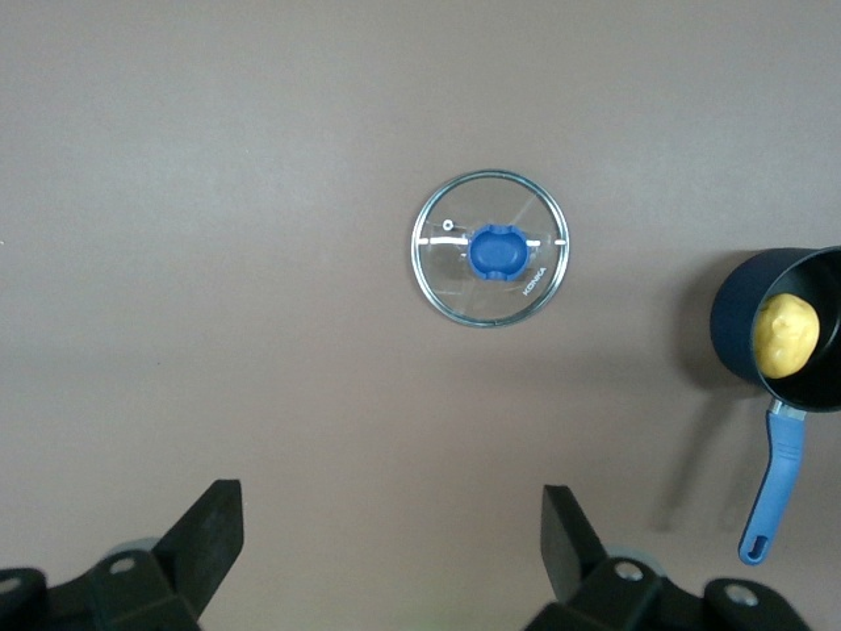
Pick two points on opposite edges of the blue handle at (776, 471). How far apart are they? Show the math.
True span ≈ 17.4 cm
Edge pixels: (757, 564), (790, 406)
Apparent span = √((790 − 757)² + (564 − 406)²) = 161 px
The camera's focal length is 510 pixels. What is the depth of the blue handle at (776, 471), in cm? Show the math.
Depth = focal length × true span / apparent span = 510 × 17.4 / 161 = 55.1 cm
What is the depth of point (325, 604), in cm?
63.2
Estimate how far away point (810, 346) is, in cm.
53.7
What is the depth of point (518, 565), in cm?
62.8
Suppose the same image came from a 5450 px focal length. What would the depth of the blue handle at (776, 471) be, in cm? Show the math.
Depth = focal length × true span / apparent span = 5450 × 17.4 / 161 = 589.0 cm
